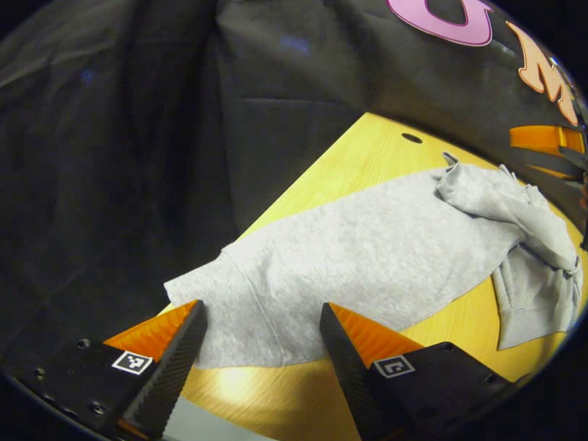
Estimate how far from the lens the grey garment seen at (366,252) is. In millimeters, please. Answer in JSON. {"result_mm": 201}
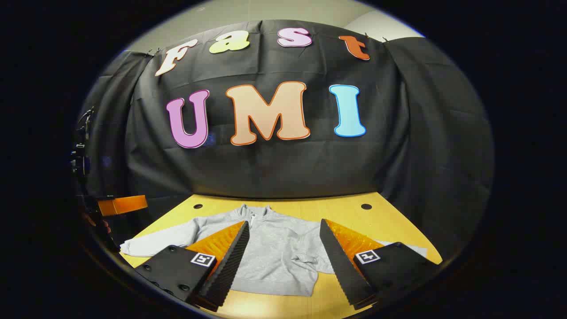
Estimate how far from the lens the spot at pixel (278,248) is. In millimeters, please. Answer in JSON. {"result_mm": 373}
